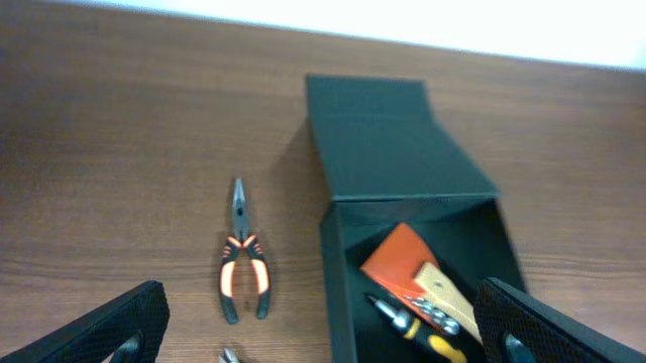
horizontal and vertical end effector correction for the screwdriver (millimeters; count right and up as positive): [+100, -228]
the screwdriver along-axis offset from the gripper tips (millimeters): 174
